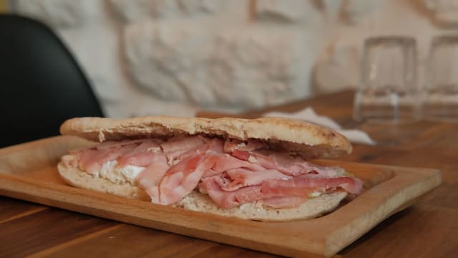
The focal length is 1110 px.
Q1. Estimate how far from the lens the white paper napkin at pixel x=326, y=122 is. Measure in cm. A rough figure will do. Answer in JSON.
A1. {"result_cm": 127}

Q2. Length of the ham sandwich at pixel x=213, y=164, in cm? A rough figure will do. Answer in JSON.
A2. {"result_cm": 23}

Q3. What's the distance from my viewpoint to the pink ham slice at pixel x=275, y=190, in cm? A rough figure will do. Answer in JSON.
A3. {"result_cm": 83}

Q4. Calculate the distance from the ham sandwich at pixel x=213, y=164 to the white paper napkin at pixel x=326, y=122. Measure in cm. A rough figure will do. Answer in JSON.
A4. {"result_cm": 43}

